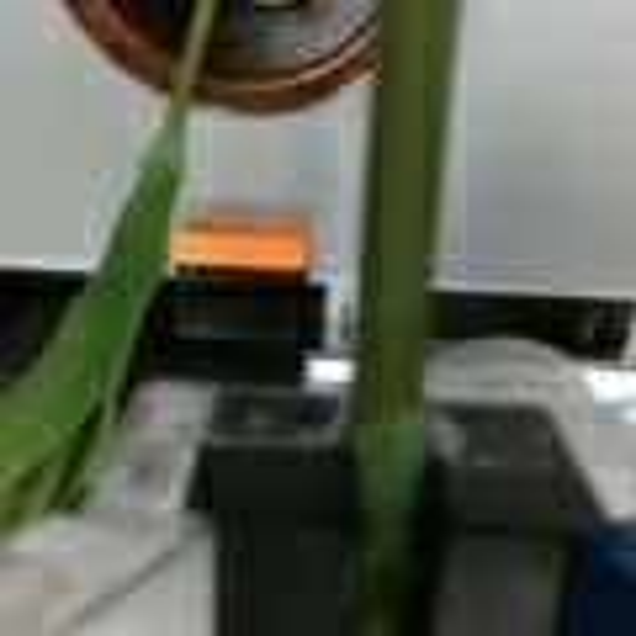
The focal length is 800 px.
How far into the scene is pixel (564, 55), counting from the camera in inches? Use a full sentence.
The depth of pixel (564, 55) is 12.9 inches.
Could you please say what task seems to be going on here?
It looks like a plant is being handled or examined up close.
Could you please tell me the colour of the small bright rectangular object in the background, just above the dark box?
It is orange.
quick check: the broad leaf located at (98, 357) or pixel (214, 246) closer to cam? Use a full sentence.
Out of the broad leaf located at (98, 357) and pixel (214, 246), closest to the camera is the broad leaf located at (98, 357).
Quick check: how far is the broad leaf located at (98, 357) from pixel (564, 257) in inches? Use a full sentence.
The straight-line distance between the broad leaf located at (98, 357) and pixel (564, 257) is 10.7 inches.
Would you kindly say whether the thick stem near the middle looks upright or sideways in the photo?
Upright
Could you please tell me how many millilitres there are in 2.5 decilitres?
250 millilitres
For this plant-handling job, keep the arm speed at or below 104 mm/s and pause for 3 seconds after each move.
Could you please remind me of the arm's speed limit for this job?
The arm's speed limit is 104 mm/s.
